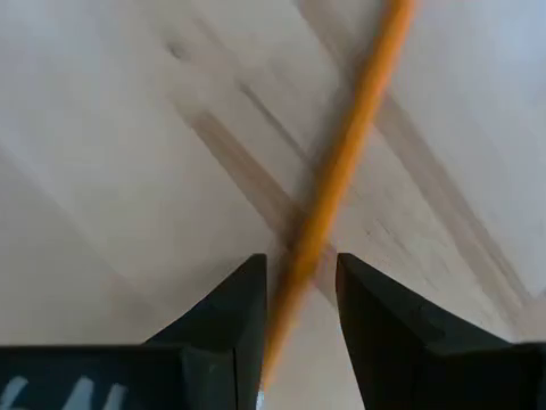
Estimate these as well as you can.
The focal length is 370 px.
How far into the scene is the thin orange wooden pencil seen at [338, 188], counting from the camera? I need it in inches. The distance between the lens and the thin orange wooden pencil seen at [338, 188] is 4 inches.
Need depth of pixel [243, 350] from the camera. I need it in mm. Pixel [243, 350] lies at roughly 63 millimeters from the camera.
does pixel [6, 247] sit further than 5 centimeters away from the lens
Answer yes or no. Yes.
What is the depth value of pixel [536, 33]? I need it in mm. In camera coordinates, pixel [536, 33] has a depth of 112 millimeters.
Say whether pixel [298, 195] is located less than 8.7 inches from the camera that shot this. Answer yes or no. Yes.
